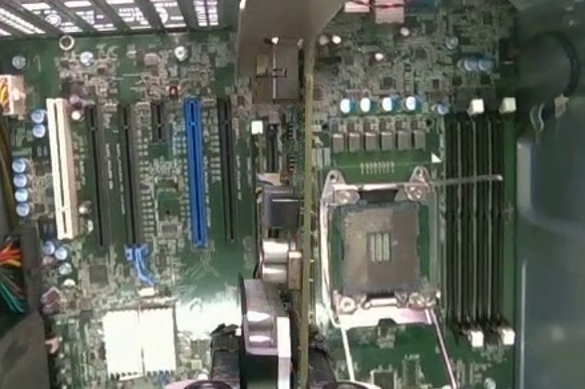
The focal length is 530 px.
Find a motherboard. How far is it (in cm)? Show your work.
Pixel: (151, 156)
Edges: (16, 196), (513, 193)
Span in the image = sqrt((513 - 16)^2 + (196 - 193)^2) = 497 px
True span: about 31.6 cm
Depth = focal length * true span / span in the image = 530 * 31.6 / 497 = 33.7 cm
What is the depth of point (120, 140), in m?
0.326
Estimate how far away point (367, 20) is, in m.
0.324
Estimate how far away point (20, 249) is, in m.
0.311
